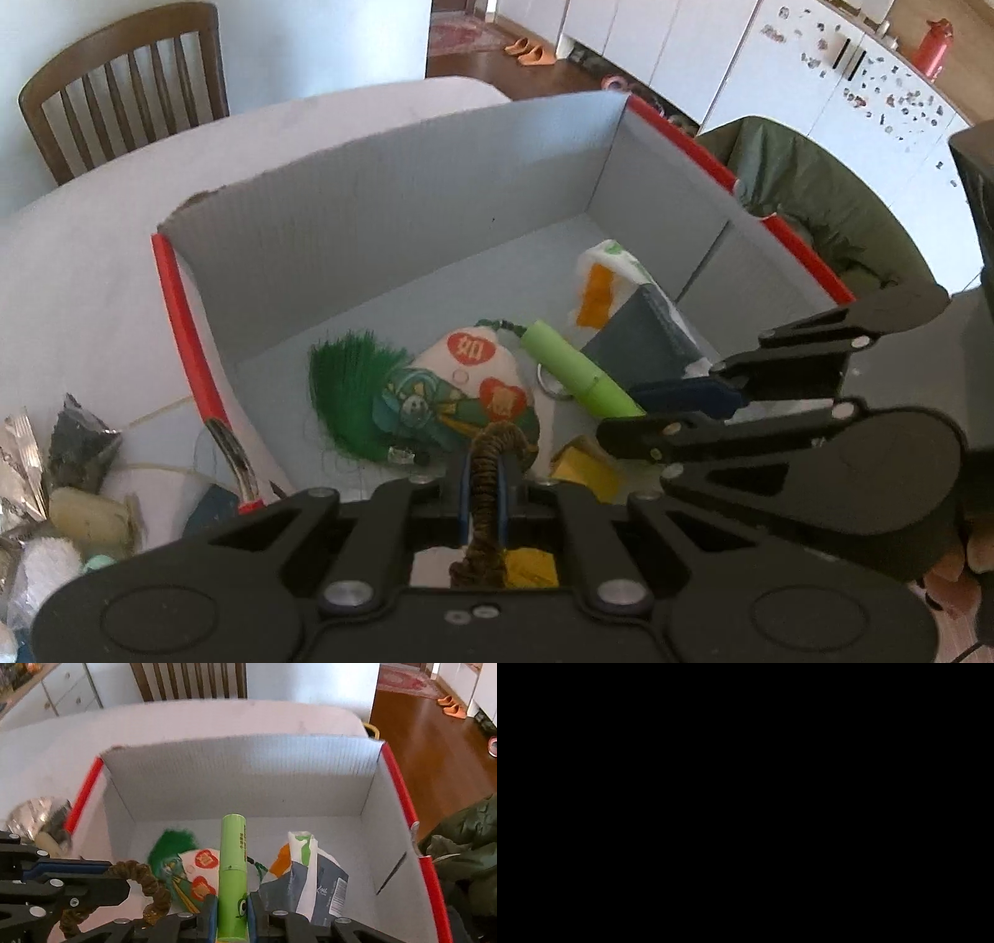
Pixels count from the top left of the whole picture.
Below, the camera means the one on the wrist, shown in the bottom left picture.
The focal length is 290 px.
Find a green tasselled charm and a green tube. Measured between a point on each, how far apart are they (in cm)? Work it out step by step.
Green tasselled charm: at (177, 856), depth ≈ 26.6 cm
Green tube: at (232, 871), depth ≈ 15.6 cm
Difference in the image plane ≈ 5.1 cm
Depth difference = 26.6 − 15.6 = 11.0 cm
Straight-line distance = √(difference in the image plane² + depth difference²) = √(5.1² + 11.0²) = 12.1 cm
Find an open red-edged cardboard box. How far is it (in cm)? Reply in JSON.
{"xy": [378, 790], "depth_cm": 25.2}
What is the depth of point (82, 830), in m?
0.229
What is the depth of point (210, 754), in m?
0.264
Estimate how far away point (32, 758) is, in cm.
48.5
